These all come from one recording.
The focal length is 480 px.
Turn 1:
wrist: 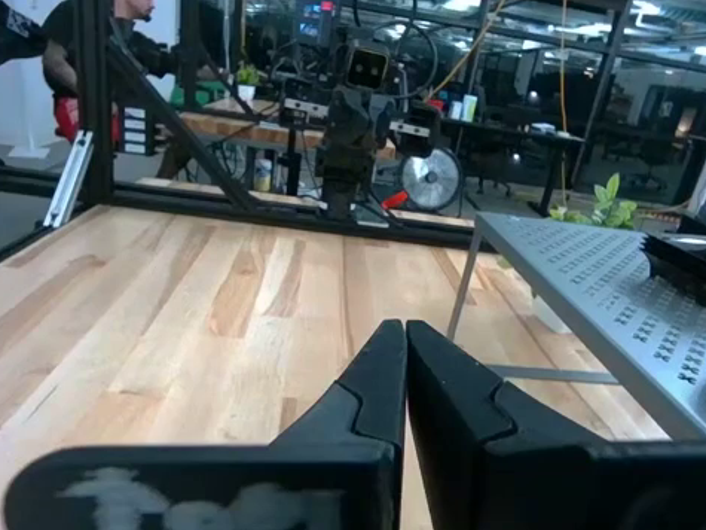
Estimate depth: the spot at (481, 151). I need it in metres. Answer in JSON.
{"estimate_m": 4.579}
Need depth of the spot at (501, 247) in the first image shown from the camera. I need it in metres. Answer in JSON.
{"estimate_m": 0.344}
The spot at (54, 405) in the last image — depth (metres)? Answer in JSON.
{"estimate_m": 0.341}
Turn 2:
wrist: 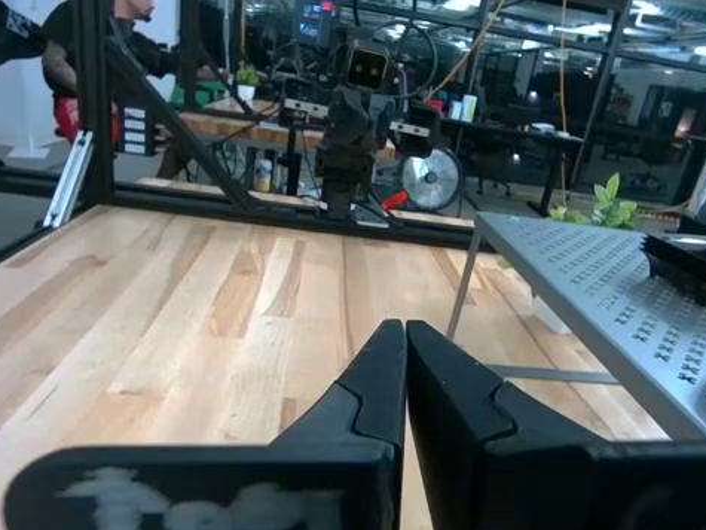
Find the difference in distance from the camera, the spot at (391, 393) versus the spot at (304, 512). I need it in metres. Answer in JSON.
{"estimate_m": 0.034}
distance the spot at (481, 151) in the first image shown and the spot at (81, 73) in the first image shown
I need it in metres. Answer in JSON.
{"estimate_m": 4.306}
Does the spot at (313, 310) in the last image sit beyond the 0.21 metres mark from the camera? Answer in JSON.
{"estimate": true}
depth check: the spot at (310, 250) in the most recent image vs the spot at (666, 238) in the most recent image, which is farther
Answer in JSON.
{"estimate": "spot at (310, 250) in the most recent image"}
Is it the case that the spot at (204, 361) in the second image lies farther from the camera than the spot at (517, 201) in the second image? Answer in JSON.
{"estimate": false}
